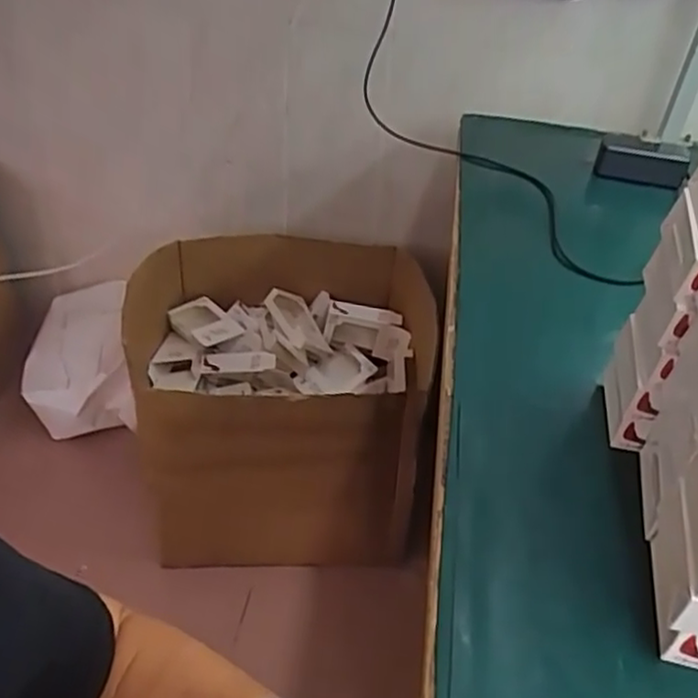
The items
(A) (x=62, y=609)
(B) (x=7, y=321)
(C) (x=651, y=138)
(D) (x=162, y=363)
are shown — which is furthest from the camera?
(B) (x=7, y=321)

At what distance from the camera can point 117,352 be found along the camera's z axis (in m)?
1.503

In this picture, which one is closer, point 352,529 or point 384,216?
point 352,529

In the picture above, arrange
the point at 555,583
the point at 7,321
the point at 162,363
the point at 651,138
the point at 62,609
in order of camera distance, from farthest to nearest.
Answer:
the point at 7,321
the point at 162,363
the point at 651,138
the point at 555,583
the point at 62,609

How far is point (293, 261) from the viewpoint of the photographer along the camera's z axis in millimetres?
1456

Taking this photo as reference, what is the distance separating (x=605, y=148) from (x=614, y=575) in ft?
2.558

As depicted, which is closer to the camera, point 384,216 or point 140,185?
point 384,216

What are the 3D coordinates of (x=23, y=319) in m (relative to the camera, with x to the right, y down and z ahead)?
(-0.756, -0.069, 1.602)

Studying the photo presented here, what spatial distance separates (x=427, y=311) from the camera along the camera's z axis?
4.594 ft

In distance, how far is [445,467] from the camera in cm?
58.8

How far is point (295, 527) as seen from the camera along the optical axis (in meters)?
1.260

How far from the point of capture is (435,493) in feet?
1.859

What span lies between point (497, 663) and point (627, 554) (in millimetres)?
151

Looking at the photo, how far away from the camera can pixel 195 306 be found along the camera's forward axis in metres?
1.483

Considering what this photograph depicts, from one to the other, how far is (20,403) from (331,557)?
79.7 centimetres

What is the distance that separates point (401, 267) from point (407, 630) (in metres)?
0.924

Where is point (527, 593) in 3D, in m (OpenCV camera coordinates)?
(0.131, 0.179, 0.506)

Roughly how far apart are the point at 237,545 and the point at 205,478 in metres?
0.205

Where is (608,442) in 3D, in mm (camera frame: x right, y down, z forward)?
(235, 85, 624)

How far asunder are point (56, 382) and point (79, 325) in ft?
0.501

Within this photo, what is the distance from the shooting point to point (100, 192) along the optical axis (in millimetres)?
1639

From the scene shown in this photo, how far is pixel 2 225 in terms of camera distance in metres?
1.652

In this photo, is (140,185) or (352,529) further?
(140,185)
